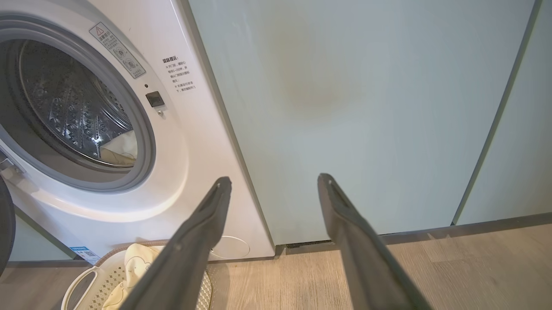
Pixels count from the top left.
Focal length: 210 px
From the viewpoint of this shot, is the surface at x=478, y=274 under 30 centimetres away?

no

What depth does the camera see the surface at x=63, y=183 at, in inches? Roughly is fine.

17 inches

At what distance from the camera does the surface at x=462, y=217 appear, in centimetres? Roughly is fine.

46 centimetres

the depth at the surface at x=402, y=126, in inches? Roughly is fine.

13 inches

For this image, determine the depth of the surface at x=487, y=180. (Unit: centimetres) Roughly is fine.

40 centimetres

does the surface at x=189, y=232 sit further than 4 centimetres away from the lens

yes

